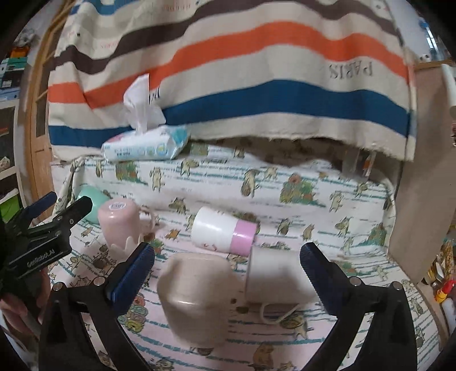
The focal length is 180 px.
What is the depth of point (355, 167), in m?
0.31
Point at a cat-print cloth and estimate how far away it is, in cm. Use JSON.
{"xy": [298, 200], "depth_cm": 34.0}
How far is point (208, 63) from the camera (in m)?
0.31
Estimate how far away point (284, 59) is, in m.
0.24
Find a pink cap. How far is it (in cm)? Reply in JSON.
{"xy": [244, 229], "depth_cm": 29.3}
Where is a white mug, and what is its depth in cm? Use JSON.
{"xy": [276, 278], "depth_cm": 18.3}
